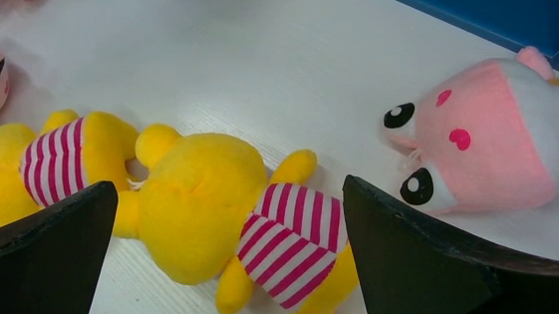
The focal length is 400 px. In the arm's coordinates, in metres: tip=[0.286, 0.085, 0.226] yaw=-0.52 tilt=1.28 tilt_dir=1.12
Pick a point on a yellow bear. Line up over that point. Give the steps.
Yellow bear: at (210, 217)
Going straight down, the gripper lands at: (277, 237)
Offset right in the picture ≈ -0.047 m
Offset up in the picture ≈ 0.015 m
Picture right, in the arm's axes = (cos(yaw), sin(yaw)) = (cos(-0.52), sin(-0.52)) = (0.868, -0.497)
Picture up, in the arm's axes = (-sin(yaw), cos(yaw)) = (0.497, 0.868)
Move = offset right × picture right + offset up × picture up = -0.047 × (0.868, -0.497) + 0.015 × (0.497, 0.868) = (-0.033, 0.036) m
Target = tip + move = (0.286, 0.085) + (-0.033, 0.036) = (0.253, 0.121) m
Distance to move = √((-0.033)² + 0.036²) = 0.049 m
Already lined up (within 0.02 m)? 0.049 ≥ 0.02, so no
